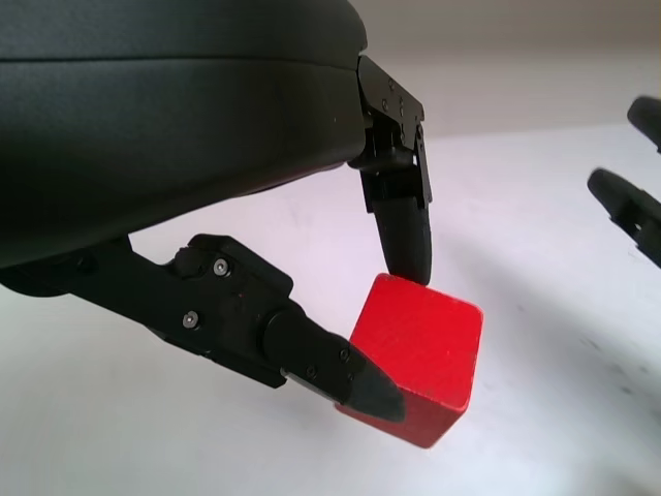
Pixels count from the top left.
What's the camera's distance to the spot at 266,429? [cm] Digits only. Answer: 22.6
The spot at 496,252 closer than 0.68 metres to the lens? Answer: Yes.
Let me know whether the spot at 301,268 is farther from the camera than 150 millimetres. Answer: Yes.
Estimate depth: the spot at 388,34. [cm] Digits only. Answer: 45.7
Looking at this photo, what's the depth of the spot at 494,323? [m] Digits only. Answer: 0.279
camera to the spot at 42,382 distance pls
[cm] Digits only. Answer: 24.2
